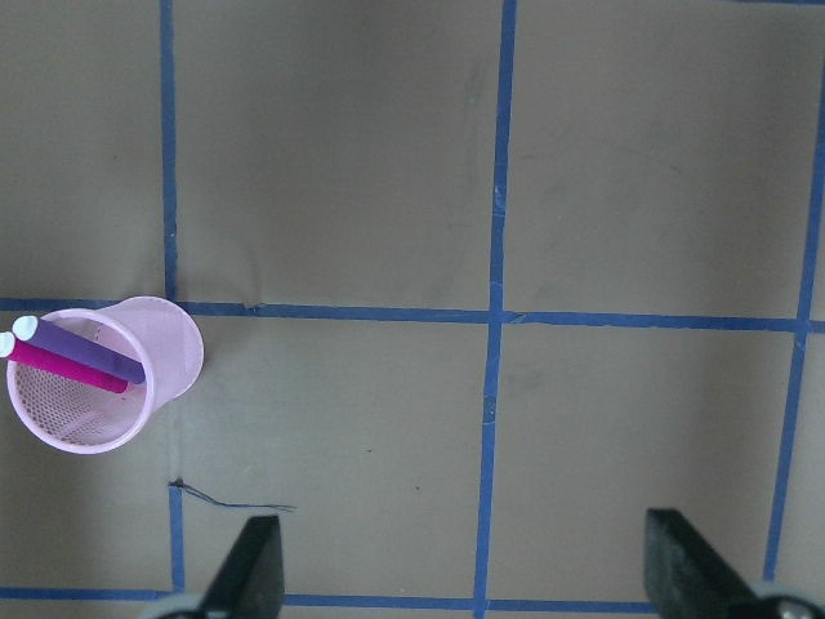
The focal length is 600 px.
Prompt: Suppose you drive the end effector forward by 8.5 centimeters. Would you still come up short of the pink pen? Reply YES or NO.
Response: YES.

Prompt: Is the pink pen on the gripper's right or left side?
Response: left

